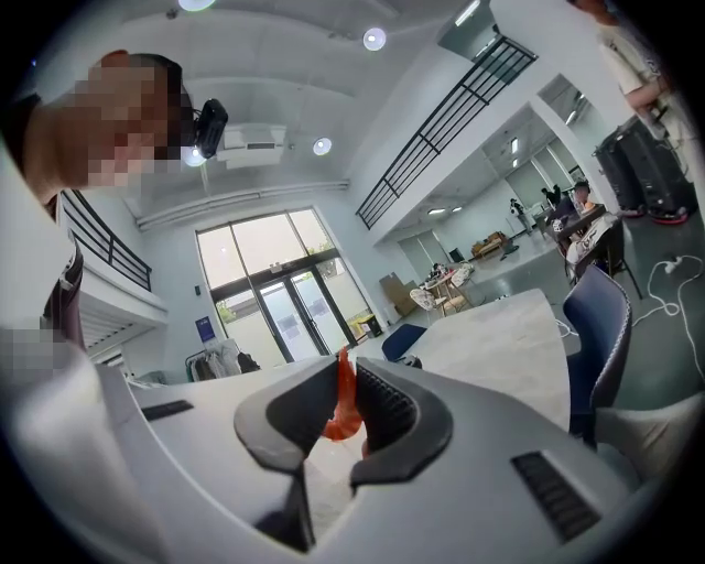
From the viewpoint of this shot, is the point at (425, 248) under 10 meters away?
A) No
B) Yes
B
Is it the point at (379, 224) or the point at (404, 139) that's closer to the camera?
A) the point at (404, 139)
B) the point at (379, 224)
A
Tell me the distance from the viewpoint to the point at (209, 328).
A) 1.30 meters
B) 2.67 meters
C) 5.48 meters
B
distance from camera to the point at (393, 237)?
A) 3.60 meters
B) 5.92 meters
B
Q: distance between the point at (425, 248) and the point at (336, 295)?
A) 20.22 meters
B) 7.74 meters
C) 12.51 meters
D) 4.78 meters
D
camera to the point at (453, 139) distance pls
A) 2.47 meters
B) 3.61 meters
A
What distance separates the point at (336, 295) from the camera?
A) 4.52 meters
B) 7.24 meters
A
